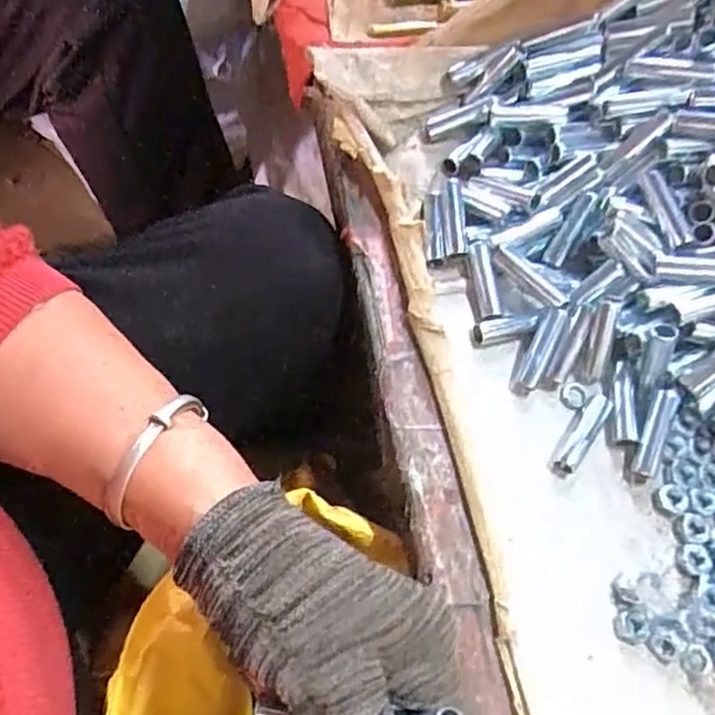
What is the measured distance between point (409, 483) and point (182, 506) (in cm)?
12.0

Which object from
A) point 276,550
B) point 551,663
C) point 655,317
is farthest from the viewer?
point 655,317

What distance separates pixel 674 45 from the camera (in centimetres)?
35.9

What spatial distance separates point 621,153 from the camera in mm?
367

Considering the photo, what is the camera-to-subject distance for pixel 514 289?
366 millimetres

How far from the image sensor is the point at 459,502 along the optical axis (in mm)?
325

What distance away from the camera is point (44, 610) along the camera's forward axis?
0.29 metres

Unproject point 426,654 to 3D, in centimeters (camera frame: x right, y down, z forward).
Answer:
(2.3, 10.5, 23.6)

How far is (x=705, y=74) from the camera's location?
350 millimetres

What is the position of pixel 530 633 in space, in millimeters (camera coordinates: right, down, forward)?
(76, 123, 302)

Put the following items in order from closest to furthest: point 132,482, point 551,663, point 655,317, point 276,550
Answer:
point 276,550 < point 132,482 < point 551,663 < point 655,317

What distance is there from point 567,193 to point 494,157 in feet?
0.15

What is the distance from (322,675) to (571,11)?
1.193 ft

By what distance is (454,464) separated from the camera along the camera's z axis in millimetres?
331

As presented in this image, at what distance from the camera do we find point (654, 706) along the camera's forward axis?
0.30 metres

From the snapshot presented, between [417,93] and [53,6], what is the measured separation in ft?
0.97

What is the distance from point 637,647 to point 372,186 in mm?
263

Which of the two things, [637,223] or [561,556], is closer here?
[561,556]

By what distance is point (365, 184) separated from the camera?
380mm

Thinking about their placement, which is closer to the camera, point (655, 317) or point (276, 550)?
point (276, 550)

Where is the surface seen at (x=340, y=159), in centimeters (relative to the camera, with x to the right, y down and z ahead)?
(-1.1, -11.5, 38.4)

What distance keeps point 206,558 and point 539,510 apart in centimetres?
16.8

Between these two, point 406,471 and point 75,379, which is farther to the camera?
point 406,471
